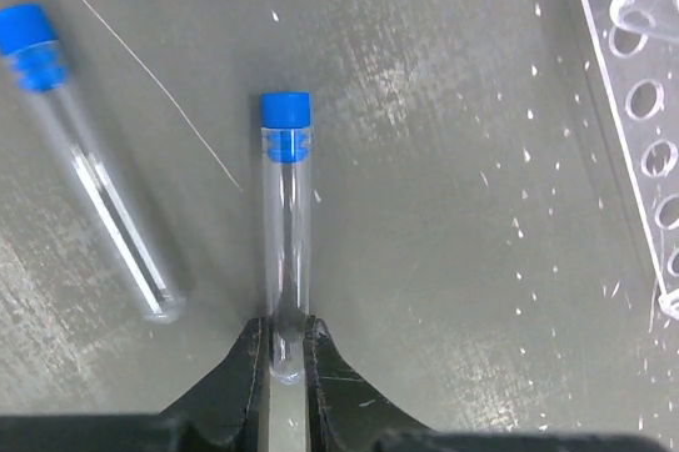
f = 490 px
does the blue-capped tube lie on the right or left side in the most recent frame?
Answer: left
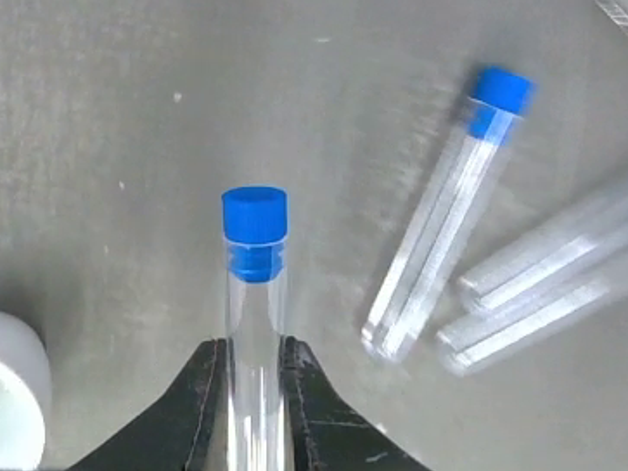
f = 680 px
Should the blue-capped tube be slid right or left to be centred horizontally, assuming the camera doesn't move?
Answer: left
